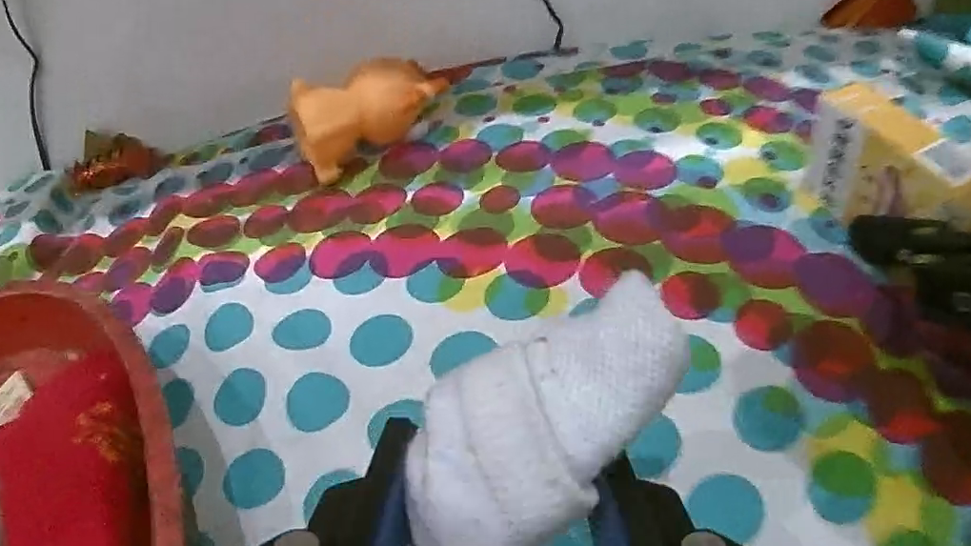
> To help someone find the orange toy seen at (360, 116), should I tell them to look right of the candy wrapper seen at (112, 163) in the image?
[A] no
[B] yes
B
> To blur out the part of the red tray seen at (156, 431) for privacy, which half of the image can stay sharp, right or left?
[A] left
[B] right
B
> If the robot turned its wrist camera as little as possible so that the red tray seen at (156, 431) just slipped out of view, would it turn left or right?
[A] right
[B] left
A
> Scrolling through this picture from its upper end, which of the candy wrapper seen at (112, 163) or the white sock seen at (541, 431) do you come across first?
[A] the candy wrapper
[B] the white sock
A
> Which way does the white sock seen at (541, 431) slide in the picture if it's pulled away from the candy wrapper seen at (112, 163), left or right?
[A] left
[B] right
B
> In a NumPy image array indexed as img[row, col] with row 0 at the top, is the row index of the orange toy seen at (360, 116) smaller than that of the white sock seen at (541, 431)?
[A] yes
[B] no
A
